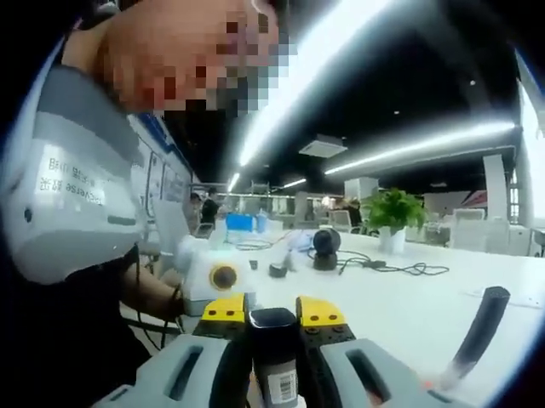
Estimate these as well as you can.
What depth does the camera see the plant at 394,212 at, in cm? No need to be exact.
70 centimeters.
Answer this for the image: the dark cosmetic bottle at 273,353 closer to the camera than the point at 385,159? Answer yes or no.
Yes.
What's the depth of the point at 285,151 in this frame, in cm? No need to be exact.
452 centimeters.
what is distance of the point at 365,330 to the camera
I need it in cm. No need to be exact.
23 centimeters.
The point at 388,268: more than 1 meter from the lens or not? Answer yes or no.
No.
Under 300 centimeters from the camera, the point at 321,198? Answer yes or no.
No.
